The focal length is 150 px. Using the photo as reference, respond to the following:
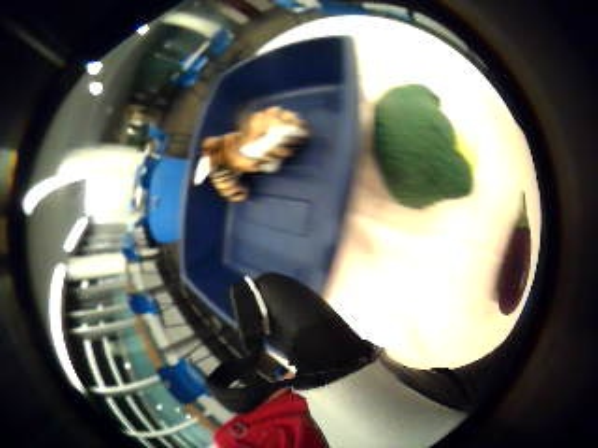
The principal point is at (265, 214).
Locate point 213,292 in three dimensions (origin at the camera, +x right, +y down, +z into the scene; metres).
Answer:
(-0.083, 0.126, 0.208)

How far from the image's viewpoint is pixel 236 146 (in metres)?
0.195

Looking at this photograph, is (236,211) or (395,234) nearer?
(395,234)

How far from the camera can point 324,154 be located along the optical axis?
18.5cm

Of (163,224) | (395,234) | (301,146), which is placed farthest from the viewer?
(163,224)

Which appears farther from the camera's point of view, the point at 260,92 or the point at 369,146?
the point at 260,92

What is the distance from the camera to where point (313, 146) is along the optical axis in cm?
19.3

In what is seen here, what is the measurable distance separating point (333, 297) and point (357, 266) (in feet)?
0.203

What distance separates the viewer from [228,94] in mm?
227

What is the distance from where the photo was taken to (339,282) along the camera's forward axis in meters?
0.182

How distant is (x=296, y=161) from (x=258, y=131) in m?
0.070

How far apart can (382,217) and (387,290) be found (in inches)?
3.92

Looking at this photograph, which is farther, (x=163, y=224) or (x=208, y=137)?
(x=163, y=224)

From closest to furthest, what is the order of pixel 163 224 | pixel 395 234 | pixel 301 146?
pixel 395 234 < pixel 301 146 < pixel 163 224

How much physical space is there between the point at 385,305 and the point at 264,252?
0.202m

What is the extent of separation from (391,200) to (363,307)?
15.1 centimetres

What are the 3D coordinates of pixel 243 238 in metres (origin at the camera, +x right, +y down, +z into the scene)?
(-0.040, 0.043, 0.262)

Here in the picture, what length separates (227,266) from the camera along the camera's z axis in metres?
0.279

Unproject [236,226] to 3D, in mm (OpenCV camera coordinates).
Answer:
(-56, 24, 274)

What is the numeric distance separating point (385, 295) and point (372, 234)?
90 mm

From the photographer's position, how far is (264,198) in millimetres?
236

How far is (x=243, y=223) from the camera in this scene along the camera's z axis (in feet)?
0.863

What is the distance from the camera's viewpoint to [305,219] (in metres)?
0.199
